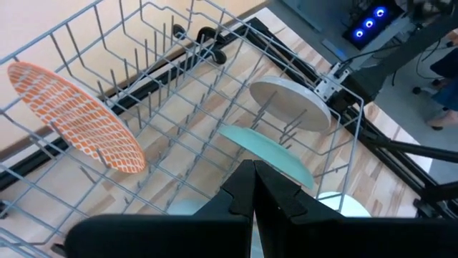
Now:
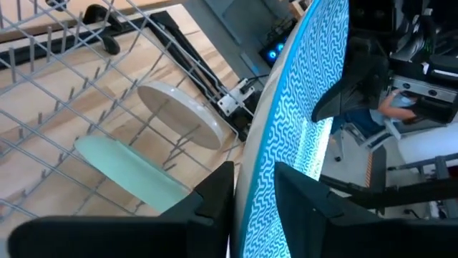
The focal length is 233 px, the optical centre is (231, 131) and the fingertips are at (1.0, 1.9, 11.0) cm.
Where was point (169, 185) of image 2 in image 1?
[295, 158]
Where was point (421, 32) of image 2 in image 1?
out of view
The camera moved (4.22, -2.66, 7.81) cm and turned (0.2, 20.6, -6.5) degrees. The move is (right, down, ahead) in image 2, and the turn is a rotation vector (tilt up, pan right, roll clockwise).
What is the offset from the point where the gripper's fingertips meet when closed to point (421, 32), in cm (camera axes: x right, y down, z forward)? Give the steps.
Match in image 1: out of view, so can't triangulate
Depth by eye ≈ 23.9 cm
Right of the camera ≈ 19.9 cm
Down from the camera ≈ -10.3 cm
Offset = (right, down, depth) − fingertips = (19.9, -10.3, 23.9) − (1.0, 1.9, 11.0) = (18.9, -12.2, 12.9) cm
Would closing now pinch that exact spot? no
